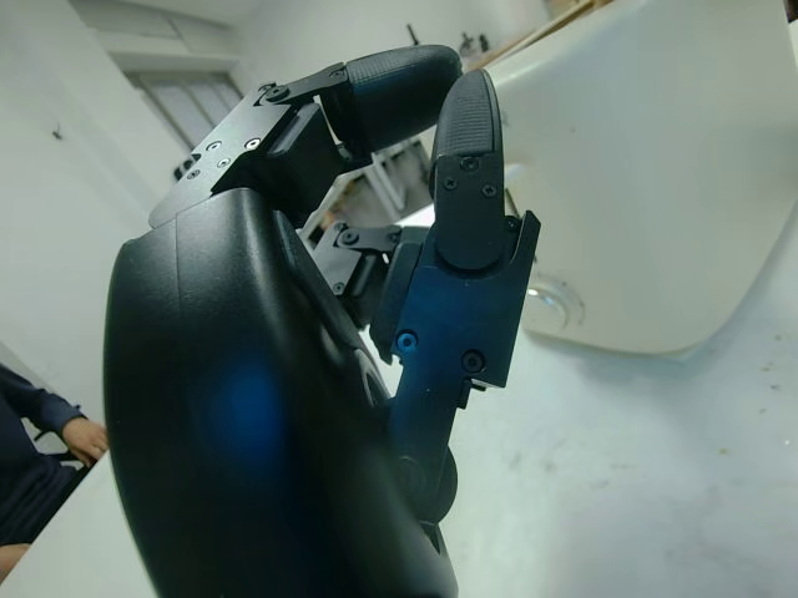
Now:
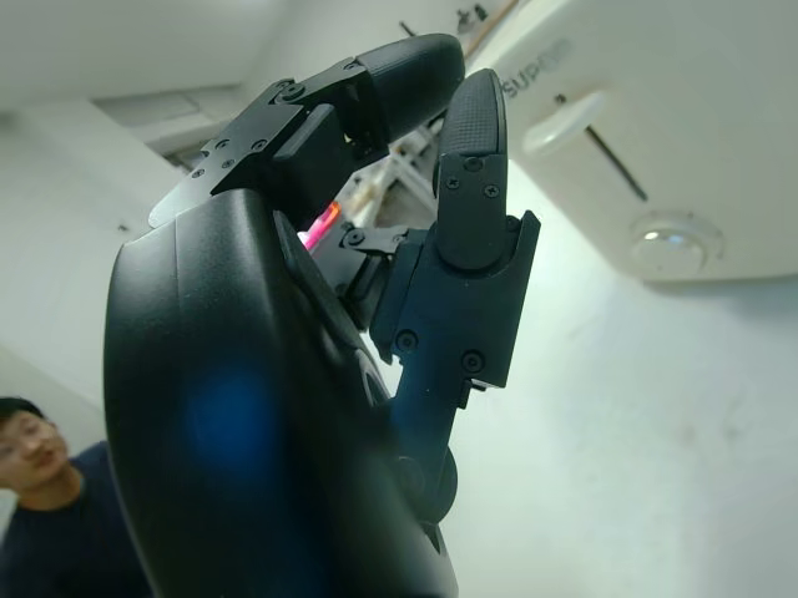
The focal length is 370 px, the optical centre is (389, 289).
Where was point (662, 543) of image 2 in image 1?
[470, 547]
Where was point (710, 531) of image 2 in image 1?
[509, 543]
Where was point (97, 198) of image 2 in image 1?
[36, 94]
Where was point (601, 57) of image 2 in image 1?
[523, 135]
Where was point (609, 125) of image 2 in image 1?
[519, 191]
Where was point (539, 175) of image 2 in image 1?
hidden
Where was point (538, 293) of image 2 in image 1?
hidden
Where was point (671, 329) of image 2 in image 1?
[533, 373]
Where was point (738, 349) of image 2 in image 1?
[574, 401]
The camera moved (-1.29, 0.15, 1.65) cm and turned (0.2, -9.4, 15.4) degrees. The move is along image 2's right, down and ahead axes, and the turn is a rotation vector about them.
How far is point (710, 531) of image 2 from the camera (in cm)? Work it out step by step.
Same point in image 1: (509, 543)
Lens distortion: too large to triangulate
Depth ≈ 13.6 cm
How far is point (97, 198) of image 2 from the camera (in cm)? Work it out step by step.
Same point in image 1: (36, 94)
Lens distortion: too large to triangulate
Depth ≈ 194.3 cm
